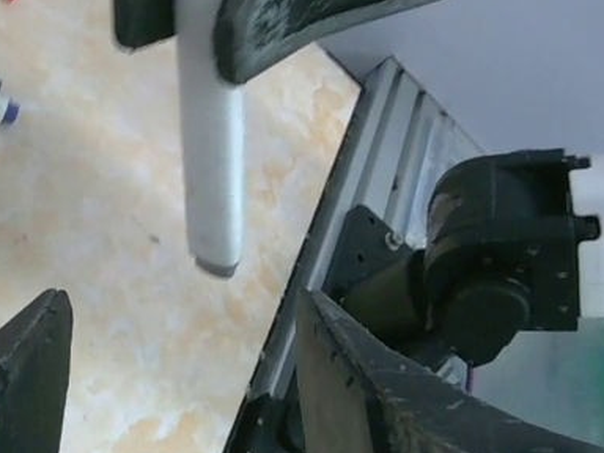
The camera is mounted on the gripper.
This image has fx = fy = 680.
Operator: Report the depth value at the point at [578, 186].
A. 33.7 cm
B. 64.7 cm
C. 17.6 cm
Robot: A
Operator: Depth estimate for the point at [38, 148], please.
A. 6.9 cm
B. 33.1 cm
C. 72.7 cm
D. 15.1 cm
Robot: B
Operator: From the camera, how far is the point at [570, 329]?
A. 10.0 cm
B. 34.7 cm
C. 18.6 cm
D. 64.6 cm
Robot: B
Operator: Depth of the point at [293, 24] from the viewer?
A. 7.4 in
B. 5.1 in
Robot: B
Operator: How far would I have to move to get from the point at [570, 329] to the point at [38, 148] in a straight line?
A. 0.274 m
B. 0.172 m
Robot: A
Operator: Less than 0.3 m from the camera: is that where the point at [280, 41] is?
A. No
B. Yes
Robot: B
